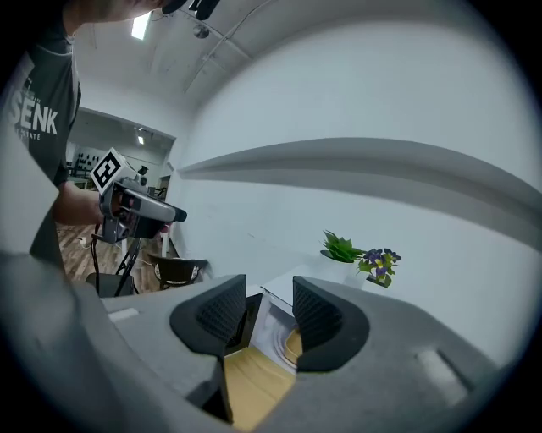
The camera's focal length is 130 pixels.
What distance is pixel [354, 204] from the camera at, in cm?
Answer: About 46.4cm.
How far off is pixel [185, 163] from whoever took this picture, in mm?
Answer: About 1507mm.
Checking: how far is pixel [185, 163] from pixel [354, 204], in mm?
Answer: About 1964mm.
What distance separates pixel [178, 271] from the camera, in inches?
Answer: About 31.5in.
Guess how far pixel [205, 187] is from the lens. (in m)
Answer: About 1.310m.
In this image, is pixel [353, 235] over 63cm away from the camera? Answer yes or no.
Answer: No.
